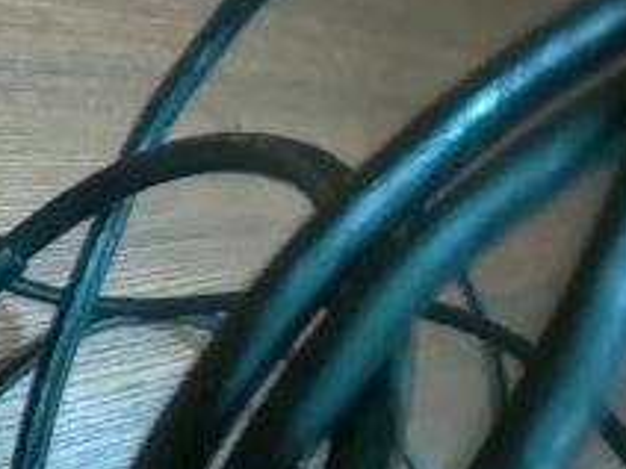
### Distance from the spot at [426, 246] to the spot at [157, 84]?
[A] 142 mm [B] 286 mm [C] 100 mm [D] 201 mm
B

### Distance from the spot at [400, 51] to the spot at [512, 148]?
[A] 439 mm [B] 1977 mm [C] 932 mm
A

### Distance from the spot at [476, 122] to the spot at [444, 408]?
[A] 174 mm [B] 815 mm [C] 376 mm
C

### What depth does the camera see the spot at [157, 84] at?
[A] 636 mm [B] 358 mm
B

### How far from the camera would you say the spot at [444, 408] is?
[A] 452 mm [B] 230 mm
A

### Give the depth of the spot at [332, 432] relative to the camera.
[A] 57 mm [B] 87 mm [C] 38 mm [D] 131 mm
B

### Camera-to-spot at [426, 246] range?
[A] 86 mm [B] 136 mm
A

